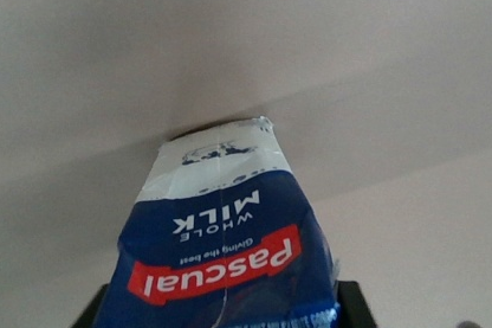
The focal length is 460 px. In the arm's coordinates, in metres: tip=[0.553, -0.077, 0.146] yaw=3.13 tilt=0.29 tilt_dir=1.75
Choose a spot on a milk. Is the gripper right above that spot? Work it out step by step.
Milk: at (220, 281)
Spot straight below the gripper: (228, 135)
Offset right in the image ≈ -0.002 m
Offset up in the image ≈ 0.029 m, ignoring height (the point only appears below the landing spot because of the viewpoint)
Image right, in the arm's axes = (cos(yaw), sin(yaw)) = (cos(3.13), sin(3.13)) = (-1.000, 0.012)
Image up, in the arm's axes = (-sin(yaw), cos(yaw)) = (-0.012, -1.000)
Move = offset right × image right + offset up × image up = -0.002 × (-1.000, 0.012) + 0.029 × (-0.012, -1.000) = (0.002, -0.029) m
Target = tip + move = (0.553, -0.077) + (0.002, -0.029) = (0.555, -0.106) m
Length of the move = √(0.002² + (-0.029)²) = 0.029 m
Lined up (within 0.02 m)? 0.029 ≥ 0.02, so no
